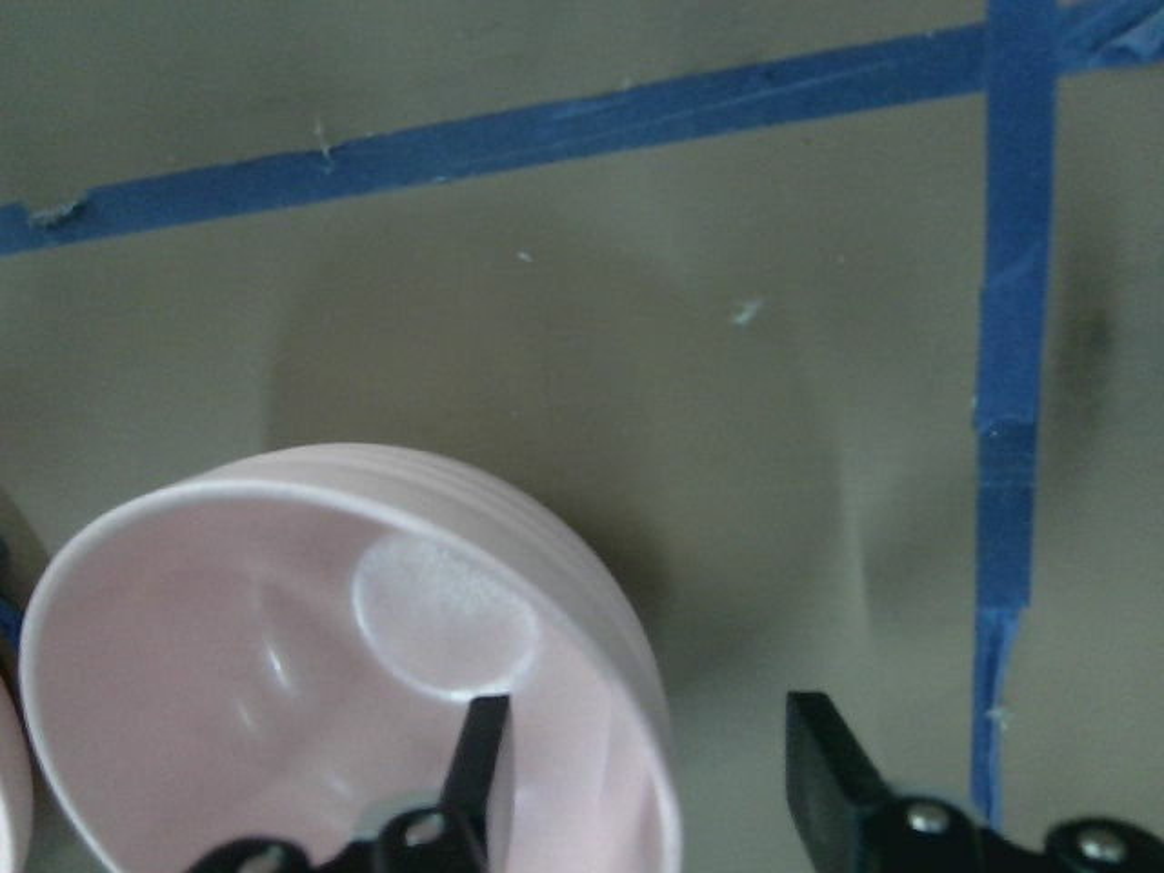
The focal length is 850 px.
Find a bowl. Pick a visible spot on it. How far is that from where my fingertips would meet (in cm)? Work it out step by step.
Where the fingertips would meet: at (648, 743), depth ≈ 16.0 cm
Bowl: at (260, 650), depth ≈ 20.0 cm
Ahead = object depth − fingertip depth = 20.0 − 16.0 = 4.0 cm
Right of the fingertips ≈ -8.9 cm
Down from the fingertips ≈ -0.8 cm
Straight-line distance = √(ahead² + right² + down²) = √(4.0² + (-8.9)² + (-0.8)²) = 9.8 cm
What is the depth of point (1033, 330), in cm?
14.3
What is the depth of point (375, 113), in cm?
15.0
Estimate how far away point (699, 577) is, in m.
0.17
